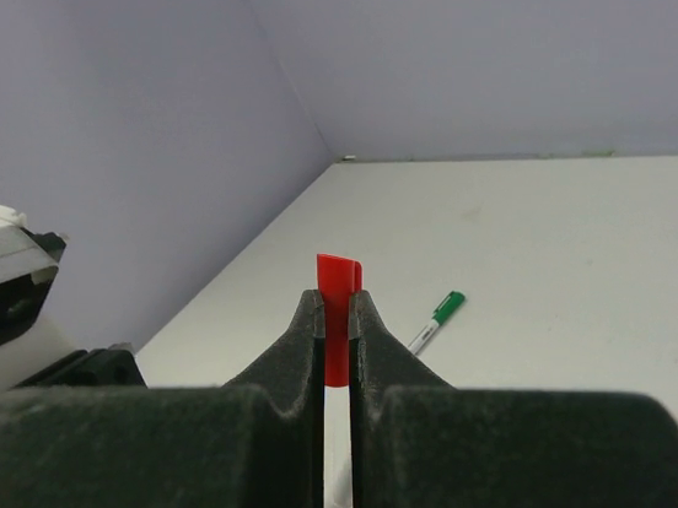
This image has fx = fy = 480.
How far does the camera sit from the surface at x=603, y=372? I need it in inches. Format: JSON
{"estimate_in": 14.3}

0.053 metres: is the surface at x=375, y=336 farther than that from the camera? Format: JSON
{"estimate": true}

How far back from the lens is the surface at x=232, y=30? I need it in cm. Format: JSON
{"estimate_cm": 78.1}

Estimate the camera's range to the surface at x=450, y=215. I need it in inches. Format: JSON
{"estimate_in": 24.2}

